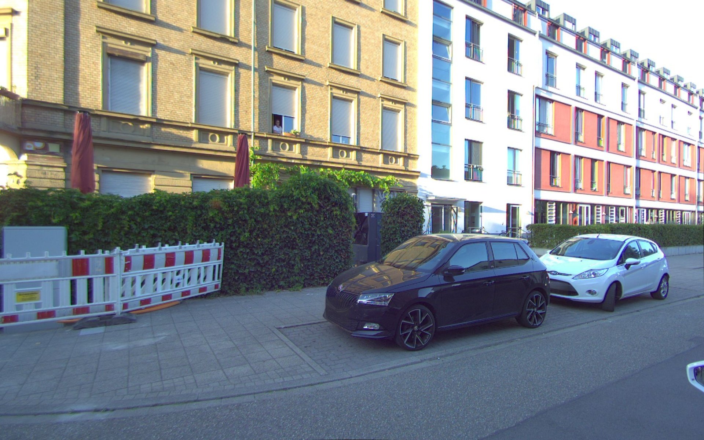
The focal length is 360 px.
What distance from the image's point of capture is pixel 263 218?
8.17m

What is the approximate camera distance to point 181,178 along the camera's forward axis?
44.7ft

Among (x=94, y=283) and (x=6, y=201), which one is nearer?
(x=94, y=283)

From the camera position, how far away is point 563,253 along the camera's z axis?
26.6 feet

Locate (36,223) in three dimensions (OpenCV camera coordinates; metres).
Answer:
(-5.39, 0.01, 6.11)

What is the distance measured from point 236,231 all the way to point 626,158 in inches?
1438

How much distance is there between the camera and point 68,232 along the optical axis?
6326 mm

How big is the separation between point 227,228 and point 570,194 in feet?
90.6

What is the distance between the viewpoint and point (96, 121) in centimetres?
1229

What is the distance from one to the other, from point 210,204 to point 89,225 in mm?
2093

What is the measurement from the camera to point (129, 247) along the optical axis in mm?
5881

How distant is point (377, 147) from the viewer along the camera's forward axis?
1808 cm

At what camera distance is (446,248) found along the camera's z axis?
5289mm

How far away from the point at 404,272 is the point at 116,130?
1237cm

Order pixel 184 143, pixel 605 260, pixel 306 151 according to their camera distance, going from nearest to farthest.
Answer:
pixel 605 260 → pixel 184 143 → pixel 306 151

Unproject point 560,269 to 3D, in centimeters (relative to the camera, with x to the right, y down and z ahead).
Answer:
(426, 92, 747)

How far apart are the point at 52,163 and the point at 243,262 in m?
8.60

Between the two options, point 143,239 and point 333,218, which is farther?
point 333,218

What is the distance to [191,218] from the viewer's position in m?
7.36

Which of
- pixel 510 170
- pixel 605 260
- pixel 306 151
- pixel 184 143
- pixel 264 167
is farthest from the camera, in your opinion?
pixel 510 170

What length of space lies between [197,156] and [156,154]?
140cm

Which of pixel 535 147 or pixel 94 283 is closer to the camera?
pixel 94 283

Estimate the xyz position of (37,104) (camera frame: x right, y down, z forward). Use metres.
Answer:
(-10.05, -3.60, 11.43)
